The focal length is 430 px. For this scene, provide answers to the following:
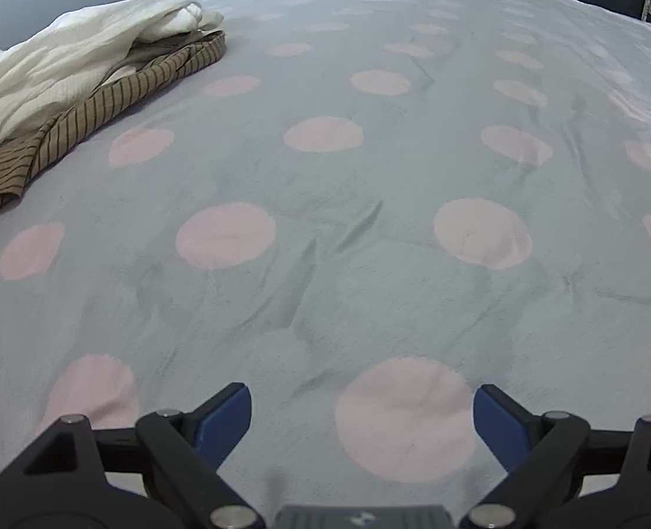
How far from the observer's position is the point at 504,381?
0.214 m

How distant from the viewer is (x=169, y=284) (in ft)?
0.908

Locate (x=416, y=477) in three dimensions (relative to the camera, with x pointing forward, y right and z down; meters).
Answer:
(0.184, 0.041, 0.099)

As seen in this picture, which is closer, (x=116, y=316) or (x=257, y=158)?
(x=116, y=316)

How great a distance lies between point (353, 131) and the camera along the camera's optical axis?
0.404 meters

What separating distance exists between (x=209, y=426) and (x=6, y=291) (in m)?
0.295

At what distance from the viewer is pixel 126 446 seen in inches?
3.20

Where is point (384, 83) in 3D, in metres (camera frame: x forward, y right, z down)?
(0.489, 0.066, -0.215)

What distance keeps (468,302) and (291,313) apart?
0.347ft

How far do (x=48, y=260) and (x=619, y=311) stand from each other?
1.373 feet

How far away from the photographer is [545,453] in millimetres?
70

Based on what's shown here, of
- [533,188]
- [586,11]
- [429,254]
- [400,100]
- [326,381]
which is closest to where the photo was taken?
[326,381]

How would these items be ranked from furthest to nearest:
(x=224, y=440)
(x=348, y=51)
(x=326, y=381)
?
(x=348, y=51)
(x=326, y=381)
(x=224, y=440)

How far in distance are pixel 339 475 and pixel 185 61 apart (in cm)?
54.5

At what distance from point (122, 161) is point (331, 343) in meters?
0.293

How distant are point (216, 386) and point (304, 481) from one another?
7.0 cm

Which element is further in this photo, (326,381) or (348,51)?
(348,51)

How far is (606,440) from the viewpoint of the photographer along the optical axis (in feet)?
0.248

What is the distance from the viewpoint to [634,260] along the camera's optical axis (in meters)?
0.269

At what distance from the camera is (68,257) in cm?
30.4

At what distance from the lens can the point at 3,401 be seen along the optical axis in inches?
8.59

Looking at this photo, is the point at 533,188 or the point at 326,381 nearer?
the point at 326,381

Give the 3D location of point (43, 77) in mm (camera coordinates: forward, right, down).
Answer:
(439, -365, -241)
